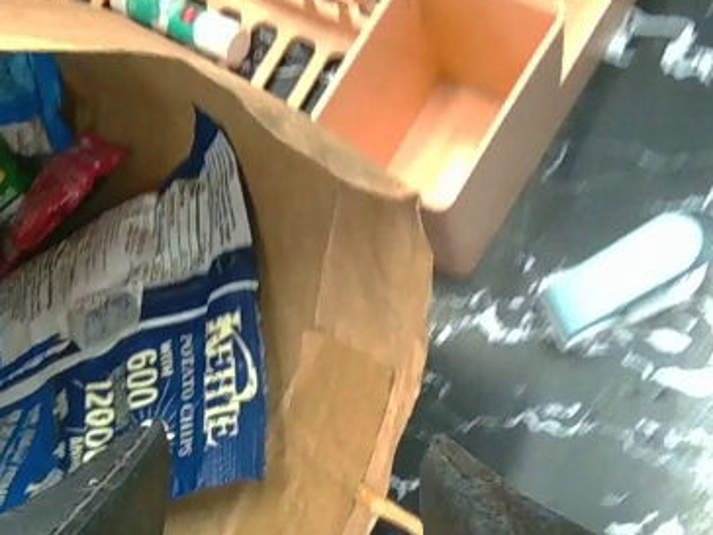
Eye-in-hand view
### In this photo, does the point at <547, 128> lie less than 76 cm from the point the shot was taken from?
yes

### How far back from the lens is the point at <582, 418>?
around 32.4 cm

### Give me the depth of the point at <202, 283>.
around 27.4 cm

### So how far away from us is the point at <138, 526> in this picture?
around 12.1 cm

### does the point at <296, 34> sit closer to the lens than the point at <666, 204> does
no

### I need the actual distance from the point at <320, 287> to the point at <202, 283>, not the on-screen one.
around 5.2 cm

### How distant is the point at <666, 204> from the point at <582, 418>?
around 9.9 cm

